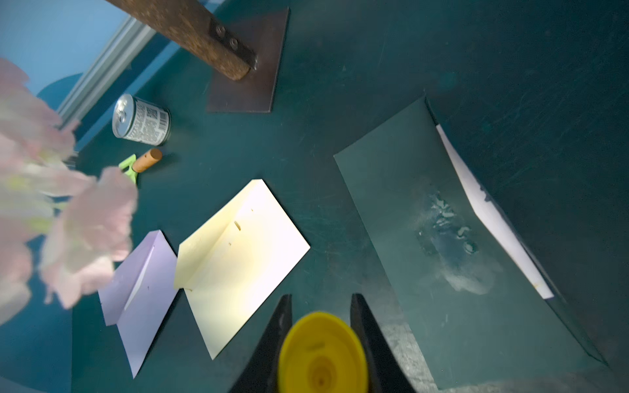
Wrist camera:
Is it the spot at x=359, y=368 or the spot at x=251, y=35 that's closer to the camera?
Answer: The spot at x=359, y=368
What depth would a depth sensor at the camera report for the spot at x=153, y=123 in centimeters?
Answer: 40.4cm
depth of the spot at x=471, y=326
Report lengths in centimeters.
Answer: 18.5cm
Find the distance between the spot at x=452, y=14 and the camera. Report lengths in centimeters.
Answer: 22.1cm
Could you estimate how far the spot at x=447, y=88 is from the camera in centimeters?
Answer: 21.5cm
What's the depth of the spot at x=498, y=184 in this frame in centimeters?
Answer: 18.9cm
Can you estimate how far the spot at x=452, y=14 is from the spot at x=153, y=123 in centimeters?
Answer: 47.6cm
